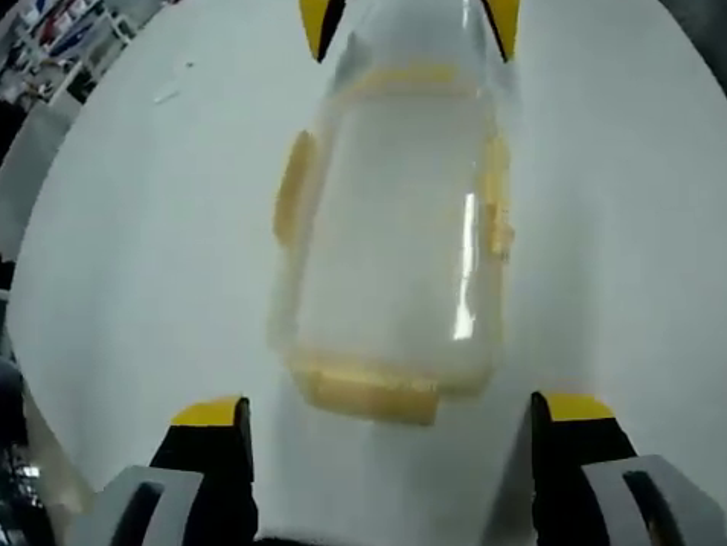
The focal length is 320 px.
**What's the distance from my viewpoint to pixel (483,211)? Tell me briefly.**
From the viewpoint of this photo, pixel (483,211) is 0.148 metres away.

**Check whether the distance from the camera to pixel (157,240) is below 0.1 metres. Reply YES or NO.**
NO

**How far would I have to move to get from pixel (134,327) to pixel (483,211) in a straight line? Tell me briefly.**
The segment joining pixel (134,327) and pixel (483,211) has a length of 0.251 metres.

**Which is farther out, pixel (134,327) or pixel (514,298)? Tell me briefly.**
Of pixel (134,327) and pixel (514,298), the more remote from the camera is pixel (134,327).

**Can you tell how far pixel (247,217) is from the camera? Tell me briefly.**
The camera is separated from pixel (247,217) by 0.191 metres.

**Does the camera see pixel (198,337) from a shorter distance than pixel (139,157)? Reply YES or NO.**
YES

